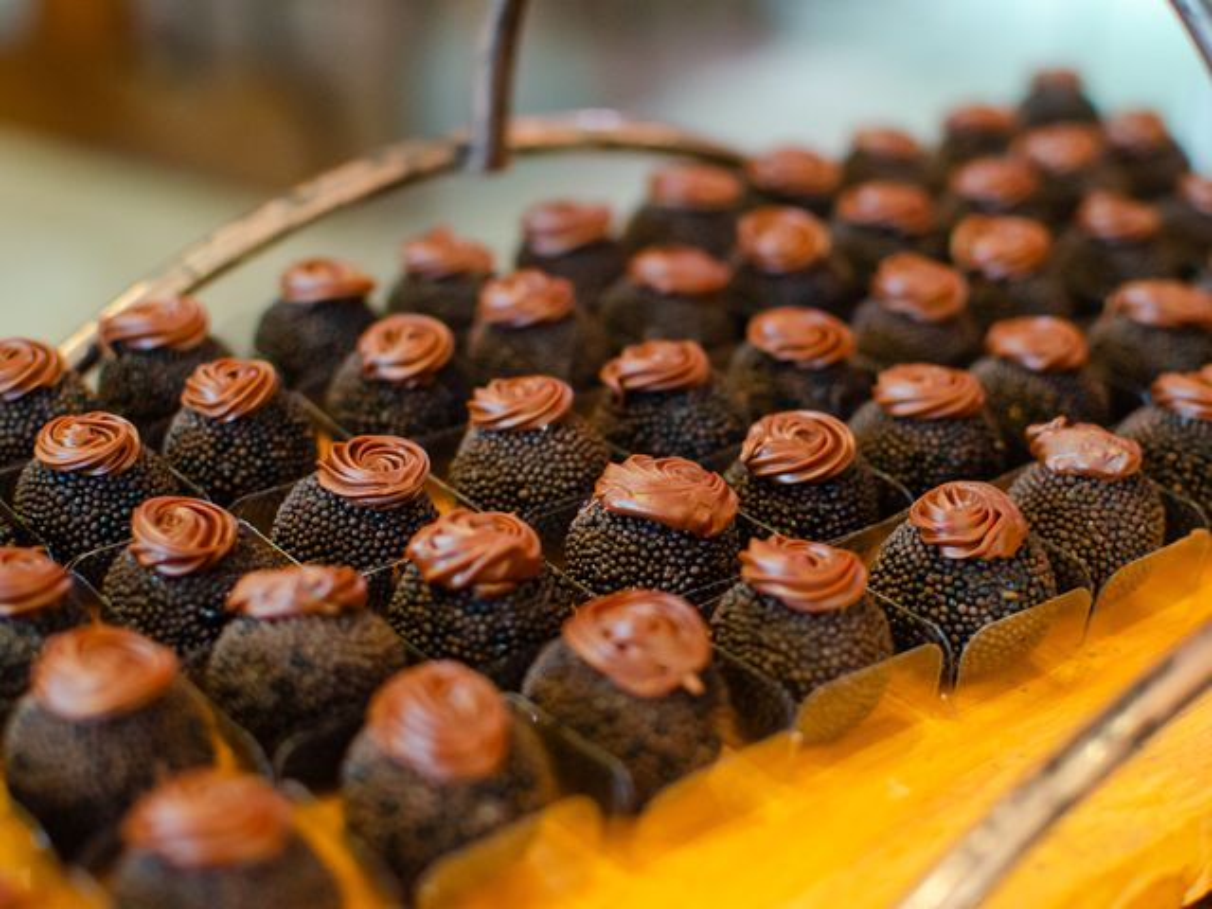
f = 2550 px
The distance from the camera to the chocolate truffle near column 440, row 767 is 36 centimetres.
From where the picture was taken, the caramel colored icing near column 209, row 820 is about 34 centimetres away.
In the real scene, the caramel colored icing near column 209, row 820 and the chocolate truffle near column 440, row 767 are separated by 4 centimetres, point to point.
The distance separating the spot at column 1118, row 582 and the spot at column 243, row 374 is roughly 16 centimetres.
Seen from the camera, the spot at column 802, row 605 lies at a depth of 41 centimetres.
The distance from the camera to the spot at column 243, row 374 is 47 centimetres.
